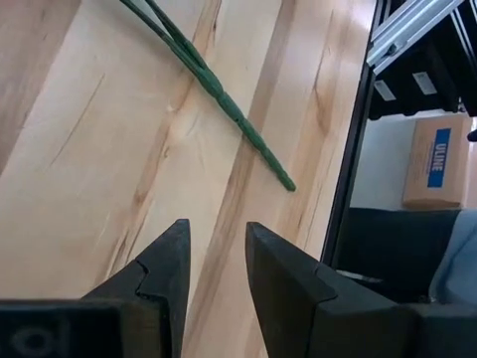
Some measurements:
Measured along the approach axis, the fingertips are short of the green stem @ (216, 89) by 5.1 cm.
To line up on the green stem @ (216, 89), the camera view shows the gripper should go up.
